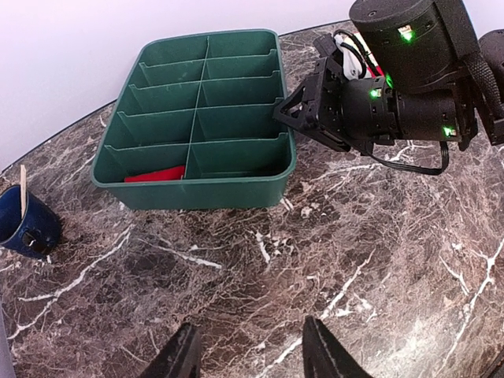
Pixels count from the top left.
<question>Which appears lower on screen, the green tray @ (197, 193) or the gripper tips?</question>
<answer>In the photo, the gripper tips appear lower than the green tray @ (197, 193).</answer>
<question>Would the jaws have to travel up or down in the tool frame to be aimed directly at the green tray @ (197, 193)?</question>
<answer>You'd move down.</answer>
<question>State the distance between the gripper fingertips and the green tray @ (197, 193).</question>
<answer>It measures 211 mm.</answer>
